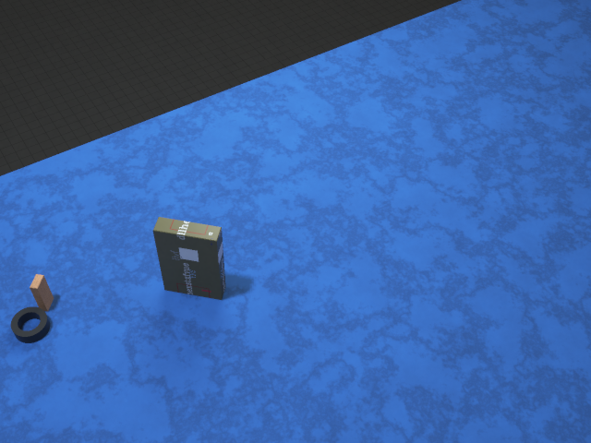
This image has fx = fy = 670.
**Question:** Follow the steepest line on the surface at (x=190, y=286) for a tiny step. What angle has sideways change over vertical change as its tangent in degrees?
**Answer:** 0

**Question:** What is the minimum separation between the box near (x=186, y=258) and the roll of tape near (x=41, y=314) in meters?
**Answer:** 0.174

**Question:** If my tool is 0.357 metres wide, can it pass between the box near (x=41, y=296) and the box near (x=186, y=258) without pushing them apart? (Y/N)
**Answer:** N

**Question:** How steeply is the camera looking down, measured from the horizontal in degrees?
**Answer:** 50

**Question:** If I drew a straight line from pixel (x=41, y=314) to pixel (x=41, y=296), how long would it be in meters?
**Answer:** 0.028

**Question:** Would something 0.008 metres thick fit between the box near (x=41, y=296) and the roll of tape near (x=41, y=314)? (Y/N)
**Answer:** N

